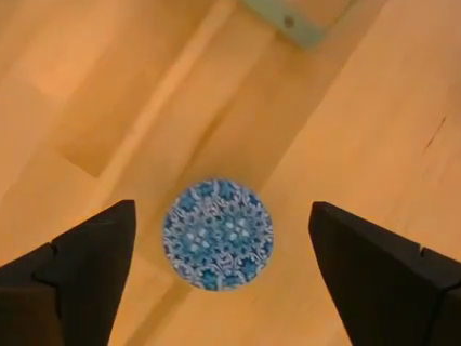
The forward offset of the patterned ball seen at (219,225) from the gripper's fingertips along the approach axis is 2.9 in.
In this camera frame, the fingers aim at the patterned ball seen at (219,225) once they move down.
